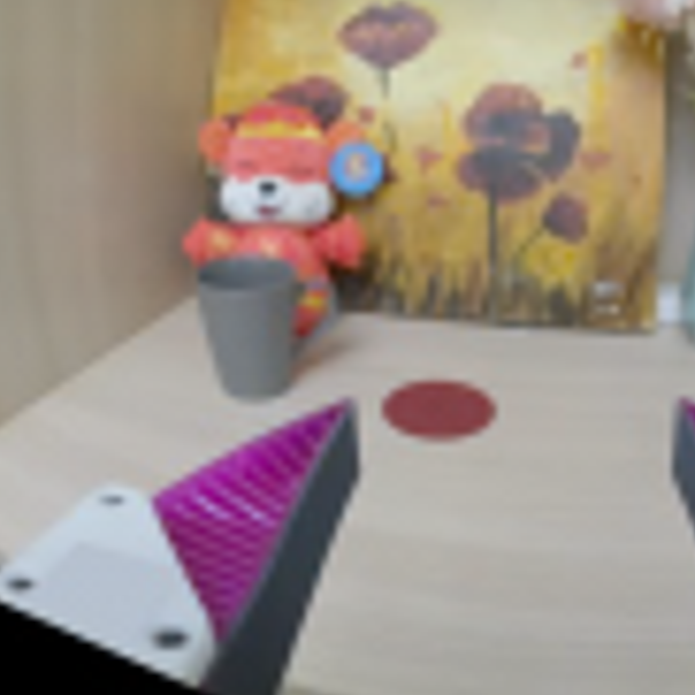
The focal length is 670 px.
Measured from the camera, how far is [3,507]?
1.335 ft

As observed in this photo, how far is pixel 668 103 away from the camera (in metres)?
0.626

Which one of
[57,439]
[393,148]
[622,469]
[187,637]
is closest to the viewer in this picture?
[187,637]

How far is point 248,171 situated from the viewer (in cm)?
62.0

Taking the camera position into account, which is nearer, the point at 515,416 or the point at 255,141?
the point at 515,416

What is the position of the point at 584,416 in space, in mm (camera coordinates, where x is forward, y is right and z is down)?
(516, 185, 61)

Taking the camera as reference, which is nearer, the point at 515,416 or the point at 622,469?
the point at 622,469

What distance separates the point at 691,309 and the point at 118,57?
1.937ft

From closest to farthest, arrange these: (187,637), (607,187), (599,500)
(187,637) < (599,500) < (607,187)

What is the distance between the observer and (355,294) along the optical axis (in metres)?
0.719

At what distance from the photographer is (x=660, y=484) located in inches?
16.66

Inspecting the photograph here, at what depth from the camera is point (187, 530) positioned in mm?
116

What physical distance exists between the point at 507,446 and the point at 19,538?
35.7 centimetres

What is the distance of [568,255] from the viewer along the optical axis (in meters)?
0.636

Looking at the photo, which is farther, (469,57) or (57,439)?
(469,57)

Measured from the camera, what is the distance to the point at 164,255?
2.335ft

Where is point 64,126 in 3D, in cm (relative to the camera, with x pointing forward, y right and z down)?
(51.7, -25.1, -16.7)

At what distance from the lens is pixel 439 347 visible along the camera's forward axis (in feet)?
2.137

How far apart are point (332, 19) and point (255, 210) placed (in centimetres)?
23.6

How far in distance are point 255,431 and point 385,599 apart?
0.200 meters

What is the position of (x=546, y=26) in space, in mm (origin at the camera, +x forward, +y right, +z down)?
(588, 193, -316)

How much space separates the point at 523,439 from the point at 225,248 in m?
0.343

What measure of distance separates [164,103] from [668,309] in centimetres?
57.3
